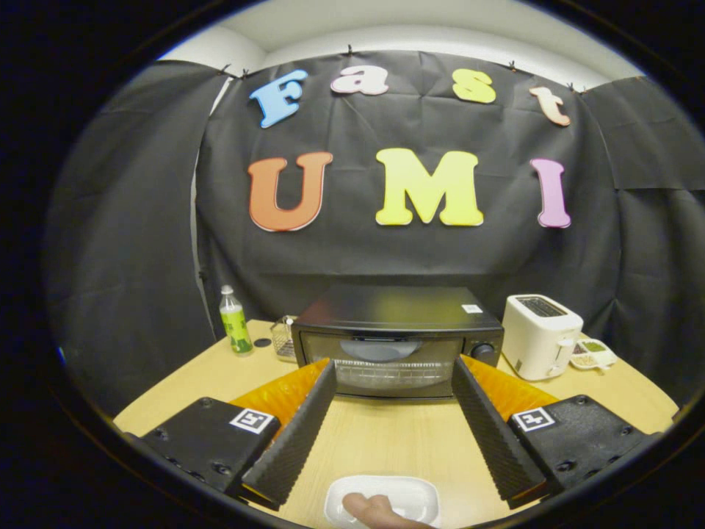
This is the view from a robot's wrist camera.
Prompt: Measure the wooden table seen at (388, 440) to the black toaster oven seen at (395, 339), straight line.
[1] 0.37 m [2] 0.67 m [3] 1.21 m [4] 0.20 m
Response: [4]

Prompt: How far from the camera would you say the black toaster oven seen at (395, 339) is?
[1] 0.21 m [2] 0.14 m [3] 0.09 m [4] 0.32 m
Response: [4]

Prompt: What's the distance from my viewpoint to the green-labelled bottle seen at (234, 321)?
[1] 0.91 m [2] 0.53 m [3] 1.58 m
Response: [2]

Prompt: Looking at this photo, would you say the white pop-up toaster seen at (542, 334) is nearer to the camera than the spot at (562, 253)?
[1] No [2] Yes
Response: [2]

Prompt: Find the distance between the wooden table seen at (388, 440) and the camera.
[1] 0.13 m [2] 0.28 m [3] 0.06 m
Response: [2]

